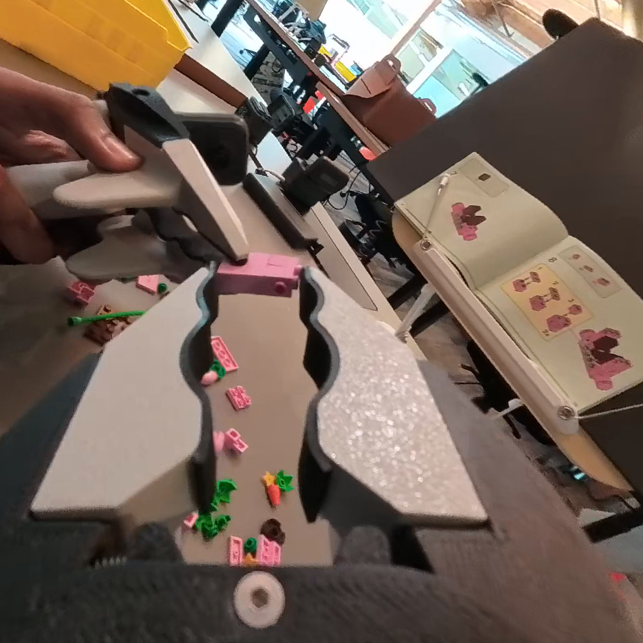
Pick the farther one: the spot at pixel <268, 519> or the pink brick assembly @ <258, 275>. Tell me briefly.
The spot at pixel <268, 519> is more distant.

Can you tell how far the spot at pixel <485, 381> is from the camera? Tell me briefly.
I'd estimate 218.1 centimeters.

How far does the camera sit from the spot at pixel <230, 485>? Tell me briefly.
About 24.4 centimeters from the camera.

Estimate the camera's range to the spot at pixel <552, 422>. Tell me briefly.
Estimated at 39.0 centimeters.

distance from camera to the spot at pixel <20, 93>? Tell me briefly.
15.6 centimeters.

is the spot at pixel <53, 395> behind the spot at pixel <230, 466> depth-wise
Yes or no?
no

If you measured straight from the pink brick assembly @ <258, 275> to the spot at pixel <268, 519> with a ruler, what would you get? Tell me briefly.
About 18.1 centimeters apart.

